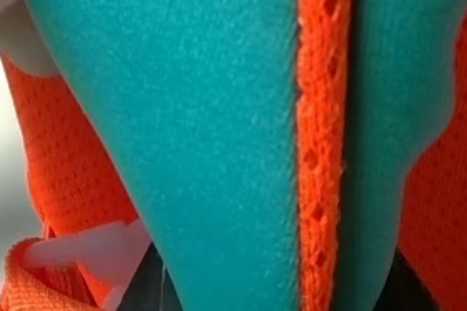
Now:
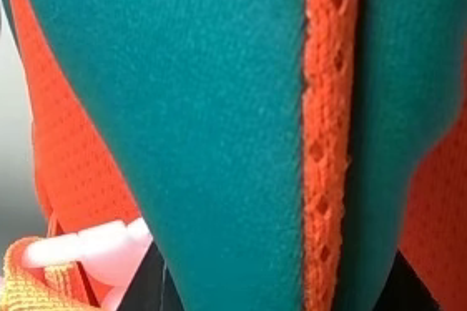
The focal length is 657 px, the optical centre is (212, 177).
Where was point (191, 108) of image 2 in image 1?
[188, 109]
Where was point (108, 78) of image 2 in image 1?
[104, 79]
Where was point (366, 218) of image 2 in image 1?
[365, 217]
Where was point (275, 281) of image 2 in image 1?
[274, 281]
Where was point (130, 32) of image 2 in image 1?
[125, 32]
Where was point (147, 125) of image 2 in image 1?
[143, 126]
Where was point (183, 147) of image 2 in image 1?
[180, 147]
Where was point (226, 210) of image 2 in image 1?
[225, 210]
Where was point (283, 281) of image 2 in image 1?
[282, 281]
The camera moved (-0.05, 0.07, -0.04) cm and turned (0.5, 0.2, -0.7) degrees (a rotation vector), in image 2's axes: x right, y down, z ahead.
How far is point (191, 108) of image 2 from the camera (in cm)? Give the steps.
Match in image 1: (188, 109)
Lens distortion: small
With the camera's turn undone = (188, 109) rotated by (-0.5, -0.2, 0.7) degrees = (187, 114)
Disparity in y = 114 - 108 = 6 px, too small to triangulate
Depth by eye ≈ 7.6 cm
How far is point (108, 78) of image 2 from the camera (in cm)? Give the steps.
Match in image 1: (104, 79)
Lens distortion: small
With the camera's turn undone = (104, 79) rotated by (-0.5, -0.2, 0.7) degrees = (103, 83)
Disparity in x = 103 - 108 = -5 px, too small to triangulate
Depth by eye ≈ 7.9 cm
